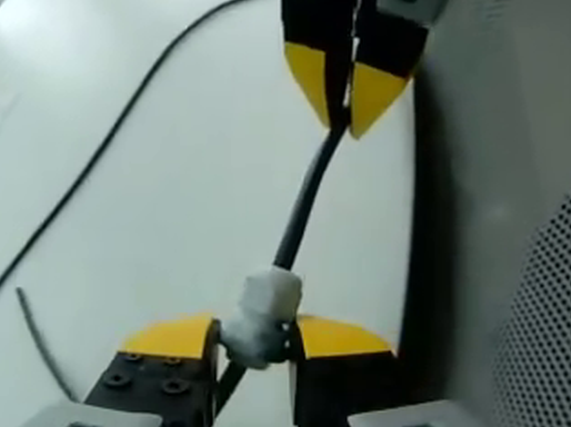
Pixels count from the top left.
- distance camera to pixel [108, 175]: 32.7 cm
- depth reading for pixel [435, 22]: 10.4 cm
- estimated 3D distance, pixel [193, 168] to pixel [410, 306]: 18.8 cm
